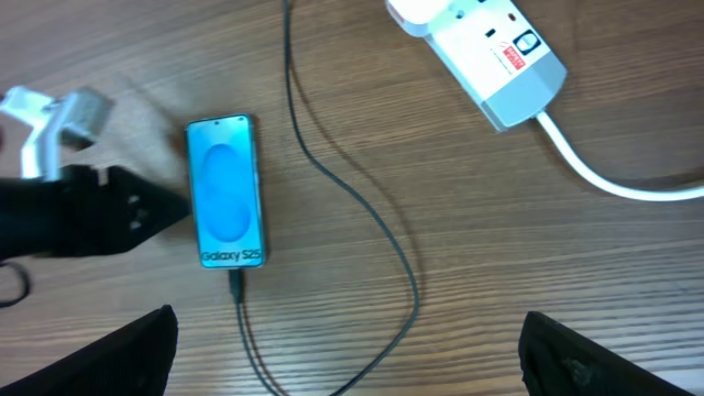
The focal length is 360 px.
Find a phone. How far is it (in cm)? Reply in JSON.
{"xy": [218, 136], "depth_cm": 34.0}
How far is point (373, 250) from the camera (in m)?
0.33
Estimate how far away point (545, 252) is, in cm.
30.1
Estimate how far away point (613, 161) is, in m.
0.29
